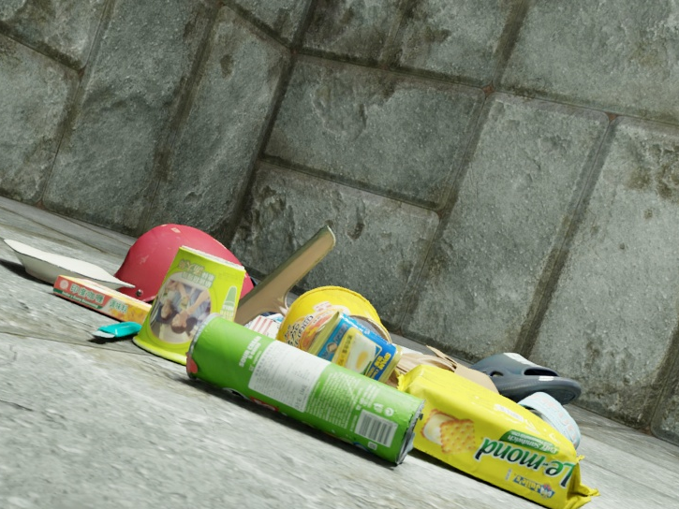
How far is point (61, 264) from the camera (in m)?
1.238
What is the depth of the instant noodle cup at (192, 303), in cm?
98.6
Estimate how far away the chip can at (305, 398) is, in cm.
84.8
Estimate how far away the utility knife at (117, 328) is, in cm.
97.1
